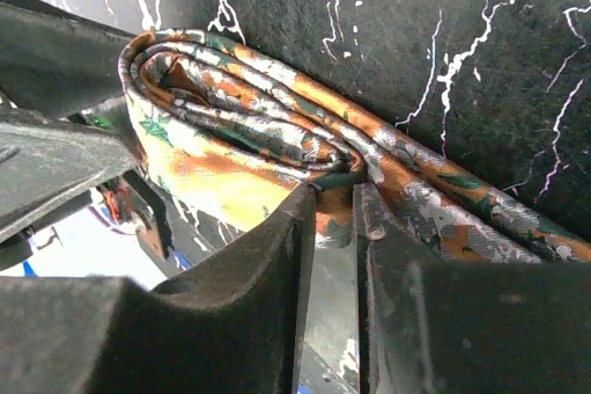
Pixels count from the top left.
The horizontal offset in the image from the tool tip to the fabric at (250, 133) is 0.025m to the left.
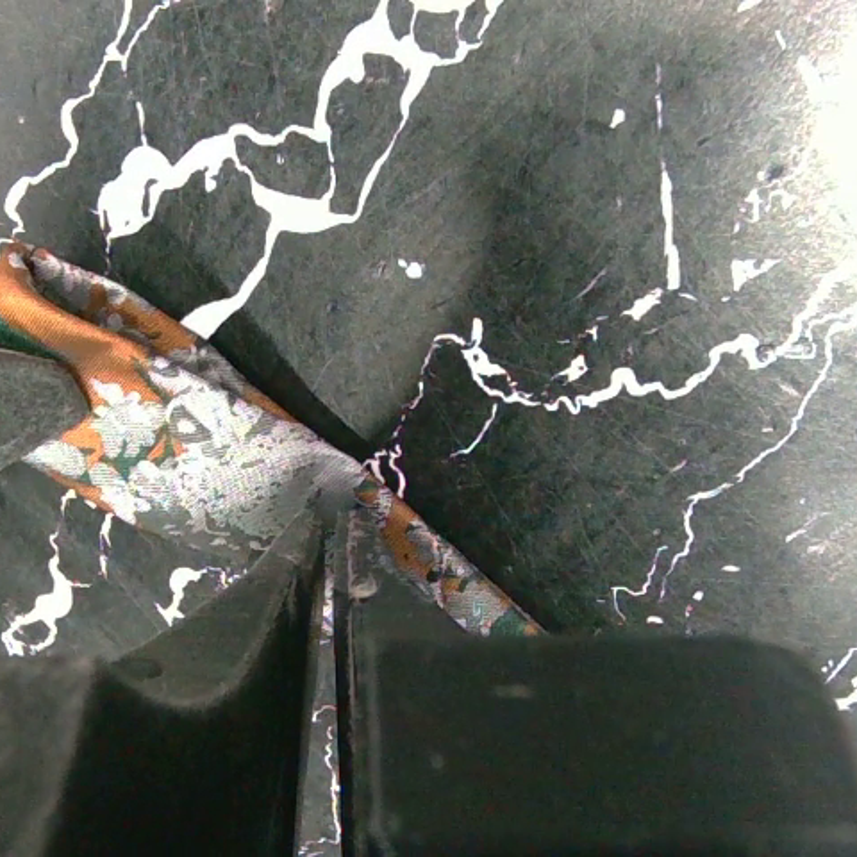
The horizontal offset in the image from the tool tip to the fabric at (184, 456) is 0.026m to the left.
